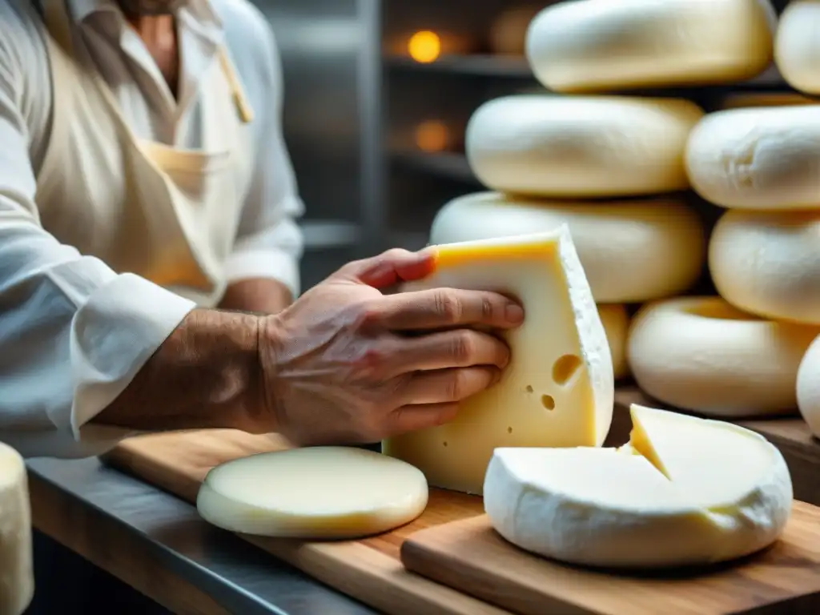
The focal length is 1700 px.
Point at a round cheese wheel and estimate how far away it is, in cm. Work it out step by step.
Pixel: (600, 239)
Edge pixels: (440, 211), (705, 259)
Apparent size = sqrt((705 - 440)**2 + (259 - 211)**2) = 269 px
True size ~ 24.0 cm
Depth = focal length * true size / apparent size = 1700 * 24.0 / 269 = 151.7 cm
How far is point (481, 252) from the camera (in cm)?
132.1
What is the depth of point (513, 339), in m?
1.318
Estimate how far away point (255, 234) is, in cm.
196.9
